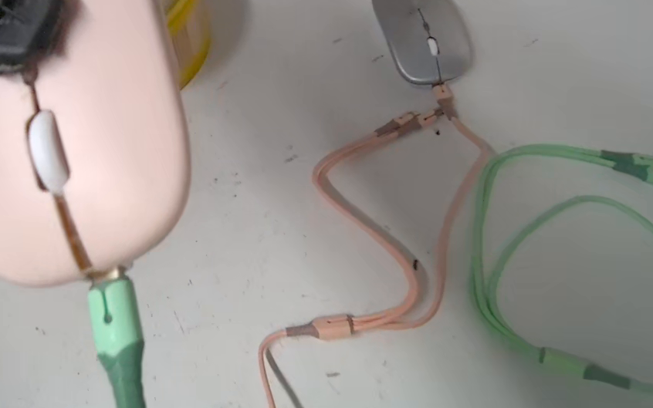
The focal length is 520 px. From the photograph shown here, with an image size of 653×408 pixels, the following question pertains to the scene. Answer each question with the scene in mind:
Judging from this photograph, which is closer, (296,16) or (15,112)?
(15,112)

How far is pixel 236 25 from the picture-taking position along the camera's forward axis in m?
0.492

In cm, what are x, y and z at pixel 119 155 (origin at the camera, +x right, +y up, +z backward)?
(-4.3, 1.0, -10.1)

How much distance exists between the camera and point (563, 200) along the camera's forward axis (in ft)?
1.310

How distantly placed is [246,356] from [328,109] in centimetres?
20.1

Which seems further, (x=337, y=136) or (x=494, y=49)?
(x=494, y=49)

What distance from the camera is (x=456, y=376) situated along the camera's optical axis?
336 mm

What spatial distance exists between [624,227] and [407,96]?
165 mm

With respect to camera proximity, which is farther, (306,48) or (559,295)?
(306,48)

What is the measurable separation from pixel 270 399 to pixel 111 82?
258mm

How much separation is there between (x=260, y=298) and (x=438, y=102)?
0.651 feet

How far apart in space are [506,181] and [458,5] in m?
0.173

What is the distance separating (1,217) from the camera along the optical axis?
0.100 meters

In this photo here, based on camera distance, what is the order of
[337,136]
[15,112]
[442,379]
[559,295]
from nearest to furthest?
[15,112], [442,379], [559,295], [337,136]

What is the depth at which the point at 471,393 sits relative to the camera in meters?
0.331

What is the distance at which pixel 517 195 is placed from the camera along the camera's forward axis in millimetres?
400

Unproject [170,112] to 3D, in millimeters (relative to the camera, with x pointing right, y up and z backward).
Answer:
(-32, 18, -103)

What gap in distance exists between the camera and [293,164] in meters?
0.412

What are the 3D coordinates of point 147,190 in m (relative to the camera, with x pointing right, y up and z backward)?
(-0.036, 0.003, -0.100)

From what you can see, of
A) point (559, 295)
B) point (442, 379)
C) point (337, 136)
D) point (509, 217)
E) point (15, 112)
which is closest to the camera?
point (15, 112)

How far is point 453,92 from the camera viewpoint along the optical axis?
1.468 ft

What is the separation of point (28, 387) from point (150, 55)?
0.306m

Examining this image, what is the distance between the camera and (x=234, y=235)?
14.91 inches
